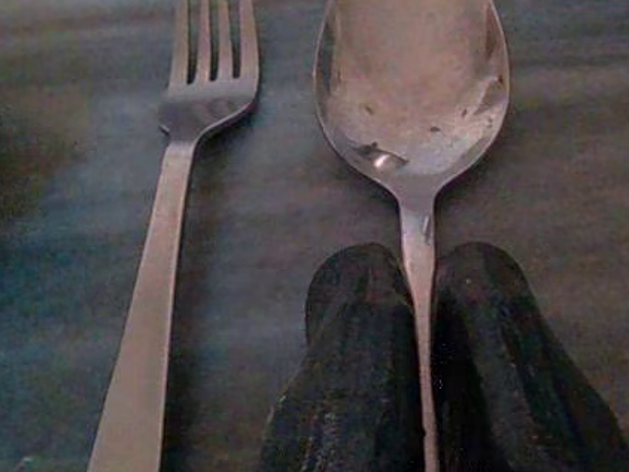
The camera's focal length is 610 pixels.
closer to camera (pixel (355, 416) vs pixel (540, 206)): Pixel (355, 416).
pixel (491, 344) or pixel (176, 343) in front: Pixel (491, 344).
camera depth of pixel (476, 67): 12.9 cm.
